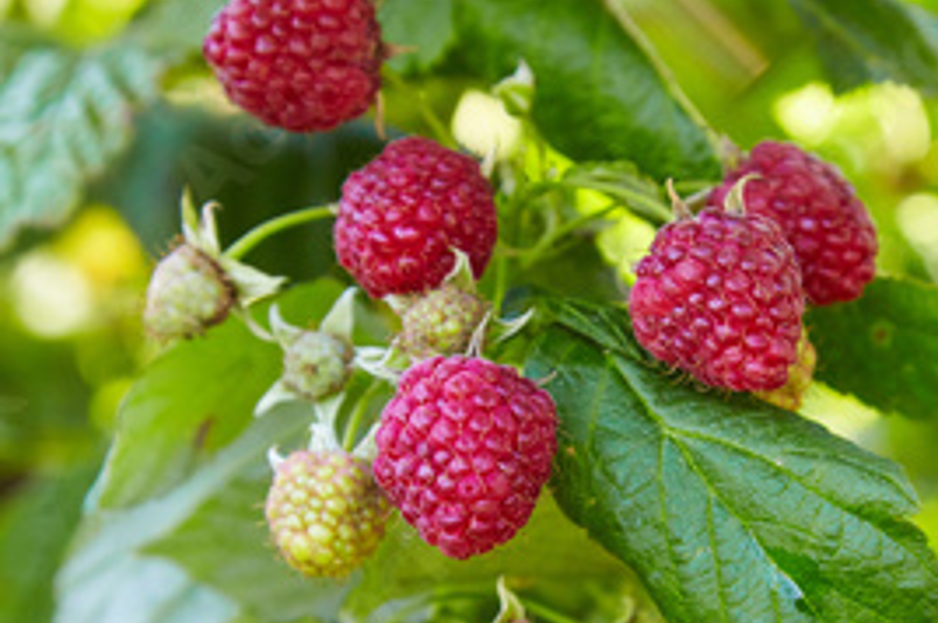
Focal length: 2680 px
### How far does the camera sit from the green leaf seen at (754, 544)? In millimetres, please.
approximately 280mm

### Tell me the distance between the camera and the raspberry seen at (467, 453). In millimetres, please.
approximately 266mm

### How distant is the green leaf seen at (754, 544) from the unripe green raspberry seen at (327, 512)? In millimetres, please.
approximately 45mm

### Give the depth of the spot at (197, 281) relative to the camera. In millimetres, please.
approximately 308mm

